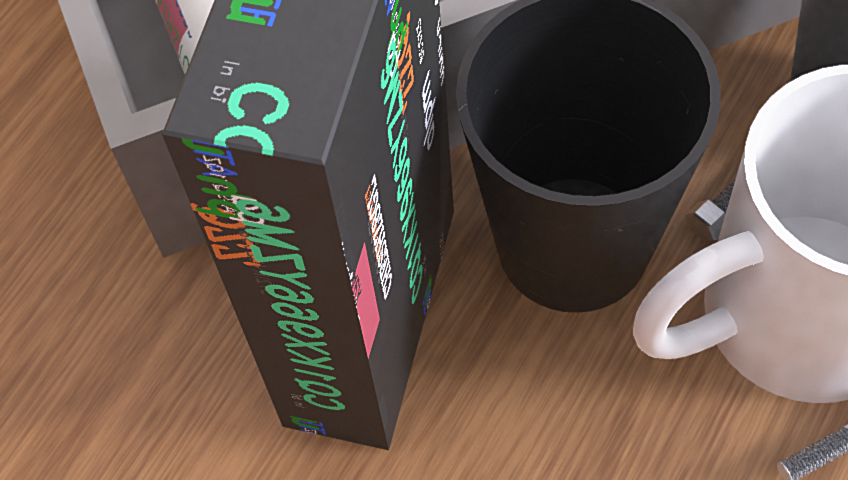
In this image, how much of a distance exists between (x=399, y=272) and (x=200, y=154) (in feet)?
0.39

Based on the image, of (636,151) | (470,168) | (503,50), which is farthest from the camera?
(470,168)

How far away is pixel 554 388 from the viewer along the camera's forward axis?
46.9cm

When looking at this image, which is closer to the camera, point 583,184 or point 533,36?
point 533,36

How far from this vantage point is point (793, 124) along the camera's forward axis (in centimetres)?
43.0

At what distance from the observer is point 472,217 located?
0.50 meters

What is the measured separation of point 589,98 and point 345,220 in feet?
0.53

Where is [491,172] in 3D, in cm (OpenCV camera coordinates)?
(1.9, -1.9, 40.0)

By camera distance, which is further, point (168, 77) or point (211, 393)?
point (168, 77)

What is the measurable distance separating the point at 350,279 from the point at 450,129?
16.6cm

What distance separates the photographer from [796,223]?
0.49 meters

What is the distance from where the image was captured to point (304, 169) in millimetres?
301

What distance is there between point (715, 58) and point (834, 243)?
0.289 ft

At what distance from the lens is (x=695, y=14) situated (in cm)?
50.3

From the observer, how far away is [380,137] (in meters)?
0.35

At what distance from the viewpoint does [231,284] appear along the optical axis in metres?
0.37

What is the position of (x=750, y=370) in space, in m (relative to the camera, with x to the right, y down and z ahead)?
(0.108, 0.043, 0.460)
